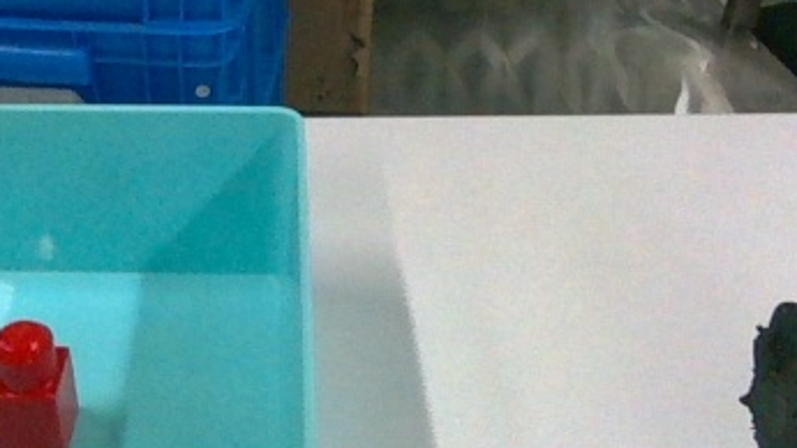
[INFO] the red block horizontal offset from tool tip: 11.0 centimetres left.
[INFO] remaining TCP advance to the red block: 18.9 centimetres.
